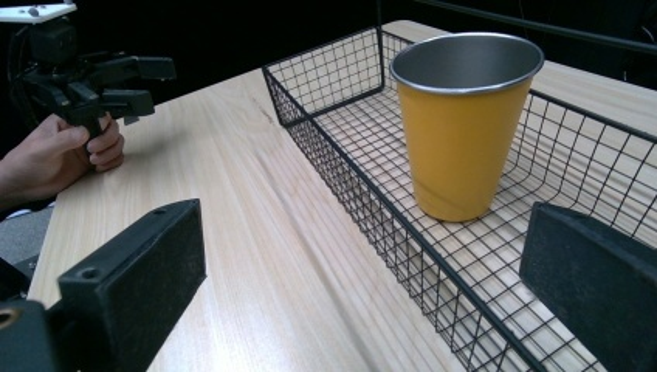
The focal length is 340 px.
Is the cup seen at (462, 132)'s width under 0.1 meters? Yes.
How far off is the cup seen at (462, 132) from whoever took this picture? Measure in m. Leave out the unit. 0.190
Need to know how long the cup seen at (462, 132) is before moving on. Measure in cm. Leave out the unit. 12.2
